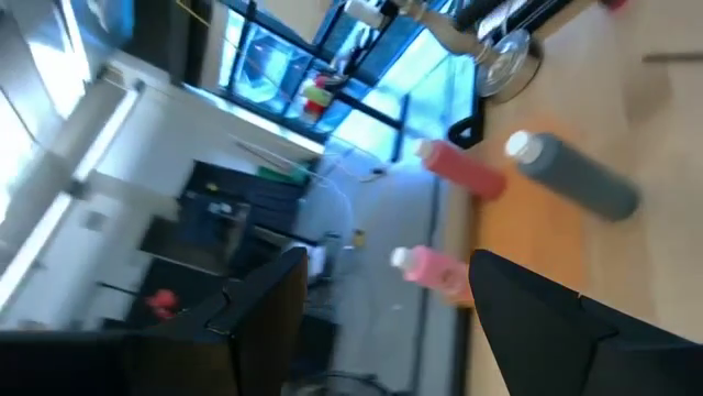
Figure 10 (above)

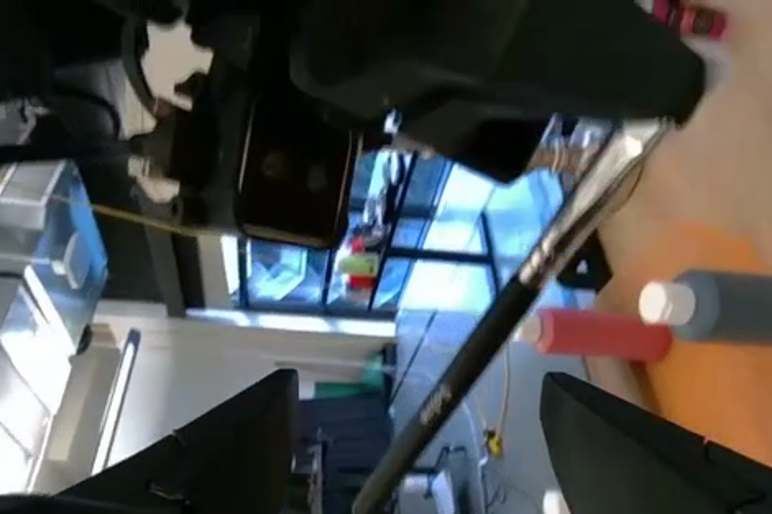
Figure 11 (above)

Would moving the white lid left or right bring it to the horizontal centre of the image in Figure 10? left
